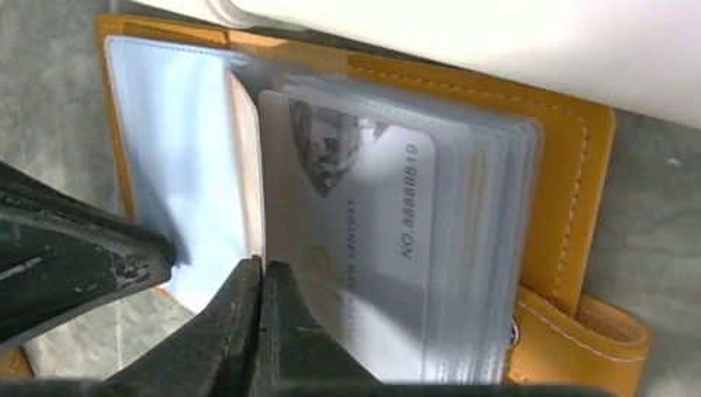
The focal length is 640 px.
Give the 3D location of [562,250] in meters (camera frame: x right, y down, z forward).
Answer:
(0.041, 0.010, 0.129)

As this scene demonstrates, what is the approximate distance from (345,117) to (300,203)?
2.8 cm

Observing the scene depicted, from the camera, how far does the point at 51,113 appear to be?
0.25 meters

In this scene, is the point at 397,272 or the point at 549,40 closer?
the point at 549,40

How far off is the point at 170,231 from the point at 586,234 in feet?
0.44

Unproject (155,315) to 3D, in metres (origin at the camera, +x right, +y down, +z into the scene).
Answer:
(-0.080, 0.048, 0.251)

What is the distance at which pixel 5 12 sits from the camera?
249 mm

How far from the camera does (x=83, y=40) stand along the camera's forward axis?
0.22 meters

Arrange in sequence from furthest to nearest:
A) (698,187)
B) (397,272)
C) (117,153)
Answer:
1. (117,153)
2. (397,272)
3. (698,187)

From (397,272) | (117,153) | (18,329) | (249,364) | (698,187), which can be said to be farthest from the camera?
(117,153)

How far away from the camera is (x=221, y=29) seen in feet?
0.56

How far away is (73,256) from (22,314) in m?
0.03

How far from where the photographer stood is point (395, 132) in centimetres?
12.5

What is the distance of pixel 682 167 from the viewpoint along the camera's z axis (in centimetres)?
11.5

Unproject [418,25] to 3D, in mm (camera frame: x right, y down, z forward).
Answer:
(11, -28, 106)

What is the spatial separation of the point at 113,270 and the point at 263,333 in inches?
4.89

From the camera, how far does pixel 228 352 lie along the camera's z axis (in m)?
0.09

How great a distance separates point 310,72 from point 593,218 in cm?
7.1

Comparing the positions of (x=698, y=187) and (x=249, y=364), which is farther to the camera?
(x=698, y=187)

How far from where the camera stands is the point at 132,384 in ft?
0.25

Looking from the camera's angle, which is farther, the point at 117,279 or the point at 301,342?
the point at 117,279

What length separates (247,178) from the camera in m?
0.16

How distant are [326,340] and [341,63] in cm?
7.5
